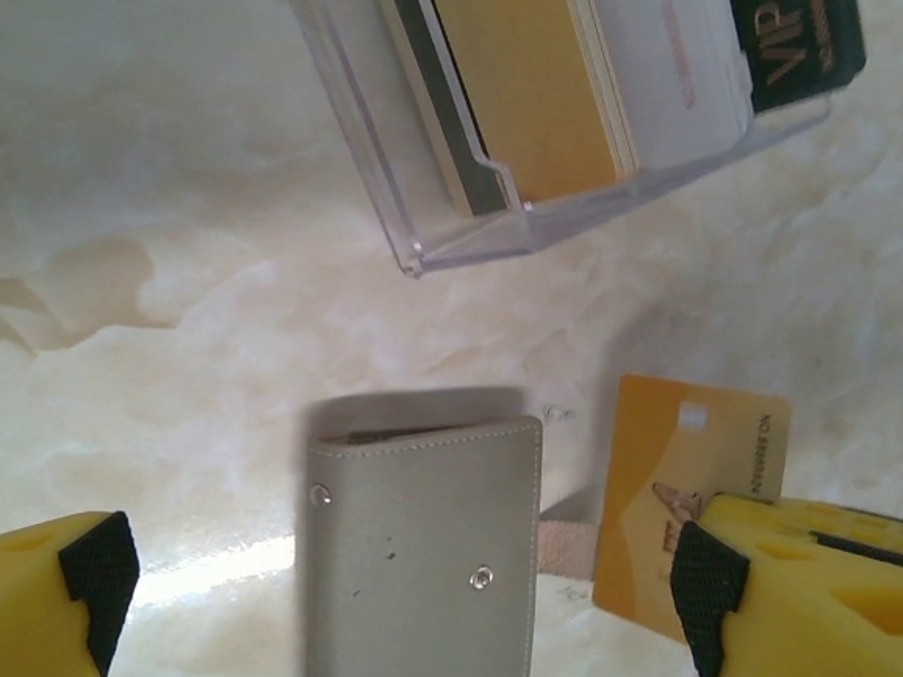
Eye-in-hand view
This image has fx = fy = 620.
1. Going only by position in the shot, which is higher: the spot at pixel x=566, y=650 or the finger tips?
The finger tips.
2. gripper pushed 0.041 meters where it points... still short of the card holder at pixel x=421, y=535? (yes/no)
Yes.
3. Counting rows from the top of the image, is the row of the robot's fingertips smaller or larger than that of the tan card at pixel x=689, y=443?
Larger.
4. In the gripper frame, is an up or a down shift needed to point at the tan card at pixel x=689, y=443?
Down.
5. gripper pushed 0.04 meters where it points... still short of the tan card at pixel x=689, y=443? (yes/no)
Yes.
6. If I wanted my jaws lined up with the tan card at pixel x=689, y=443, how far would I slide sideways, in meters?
0.095 meters to the right.
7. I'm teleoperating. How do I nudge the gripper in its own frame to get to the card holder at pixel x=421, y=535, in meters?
0.006 meters to the right, then 0.073 meters down, then 0.075 meters forward.
